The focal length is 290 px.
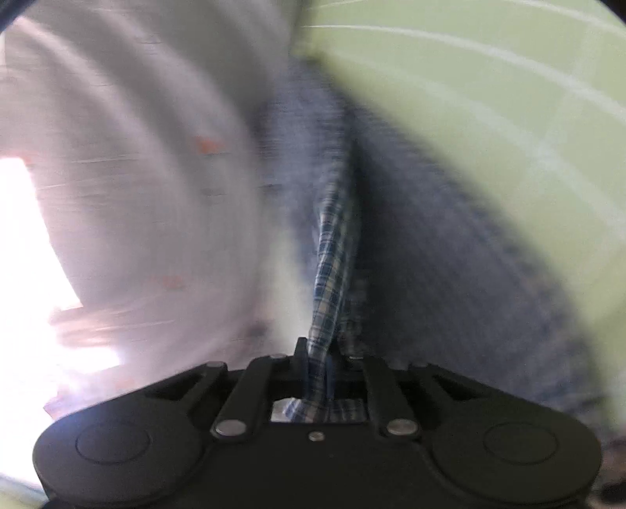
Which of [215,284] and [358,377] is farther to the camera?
[215,284]

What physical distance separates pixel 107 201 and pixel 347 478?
2.519ft

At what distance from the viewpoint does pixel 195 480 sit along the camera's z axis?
1.58 inches

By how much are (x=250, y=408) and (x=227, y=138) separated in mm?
596

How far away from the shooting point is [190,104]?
46.6cm

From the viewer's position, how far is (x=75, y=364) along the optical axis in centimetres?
70.2

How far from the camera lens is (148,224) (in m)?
0.654

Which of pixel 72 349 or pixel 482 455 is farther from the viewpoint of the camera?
pixel 72 349

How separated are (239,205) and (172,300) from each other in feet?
1.351

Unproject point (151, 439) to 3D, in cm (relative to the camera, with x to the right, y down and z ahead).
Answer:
(-3.5, 3.5, 4.7)

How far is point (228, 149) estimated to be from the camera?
56.1 cm

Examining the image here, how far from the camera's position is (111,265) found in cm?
67.5

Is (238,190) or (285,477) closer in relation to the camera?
(285,477)

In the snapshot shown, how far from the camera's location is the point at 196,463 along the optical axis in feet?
0.144

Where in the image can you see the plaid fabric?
[333,243]

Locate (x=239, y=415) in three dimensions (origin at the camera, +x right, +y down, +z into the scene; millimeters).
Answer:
(-18, 32, 59)

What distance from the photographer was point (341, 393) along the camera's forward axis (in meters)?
0.087

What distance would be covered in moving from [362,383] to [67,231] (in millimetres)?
844
